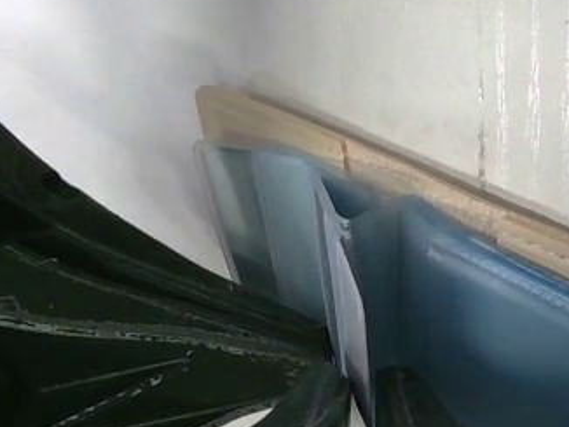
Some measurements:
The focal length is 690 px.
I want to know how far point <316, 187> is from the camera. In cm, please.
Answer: roughly 16 cm
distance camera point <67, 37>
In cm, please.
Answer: roughly 29 cm
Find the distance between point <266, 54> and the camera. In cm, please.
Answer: roughly 17 cm
